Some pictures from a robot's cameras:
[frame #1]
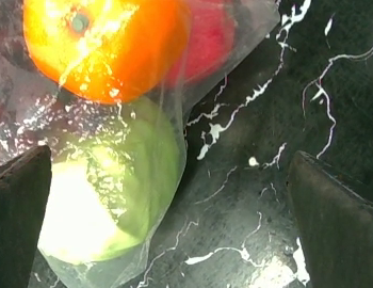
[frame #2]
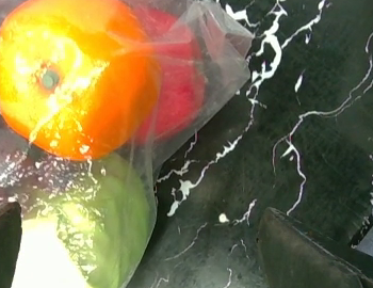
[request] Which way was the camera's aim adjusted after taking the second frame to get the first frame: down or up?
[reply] down
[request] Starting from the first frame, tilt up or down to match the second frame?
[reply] up
